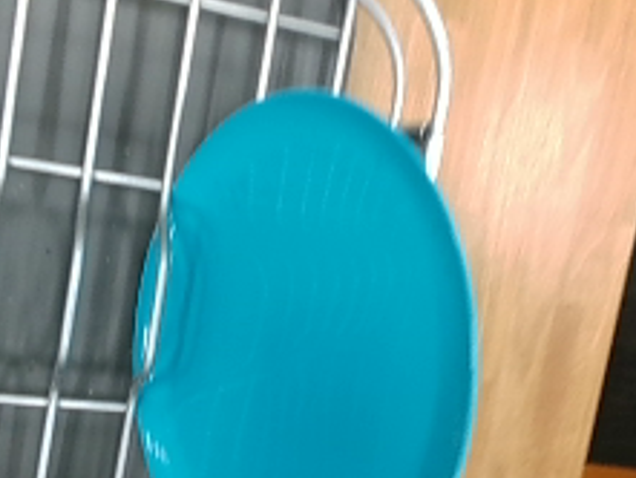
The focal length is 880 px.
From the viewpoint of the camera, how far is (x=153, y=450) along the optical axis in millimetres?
350

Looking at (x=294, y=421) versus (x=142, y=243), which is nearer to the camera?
(x=294, y=421)

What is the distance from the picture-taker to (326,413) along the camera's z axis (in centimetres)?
29.4

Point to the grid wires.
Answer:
(7, 269)

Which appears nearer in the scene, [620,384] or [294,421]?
[294,421]

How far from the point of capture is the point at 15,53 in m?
0.330

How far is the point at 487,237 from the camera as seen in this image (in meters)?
0.441

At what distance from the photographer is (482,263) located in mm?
442

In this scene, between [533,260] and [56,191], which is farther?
[533,260]

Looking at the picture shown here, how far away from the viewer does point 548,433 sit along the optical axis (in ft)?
1.531

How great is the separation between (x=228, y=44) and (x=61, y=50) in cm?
6.6

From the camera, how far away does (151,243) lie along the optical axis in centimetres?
35.7

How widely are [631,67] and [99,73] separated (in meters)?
0.268

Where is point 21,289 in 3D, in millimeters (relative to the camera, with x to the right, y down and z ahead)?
(-119, 20, 358)

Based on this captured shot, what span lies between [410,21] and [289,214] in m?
0.140

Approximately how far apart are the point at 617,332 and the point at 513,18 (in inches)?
39.03

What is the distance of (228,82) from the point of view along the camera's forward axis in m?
0.370

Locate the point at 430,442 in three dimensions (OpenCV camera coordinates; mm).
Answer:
(33, 59, 255)
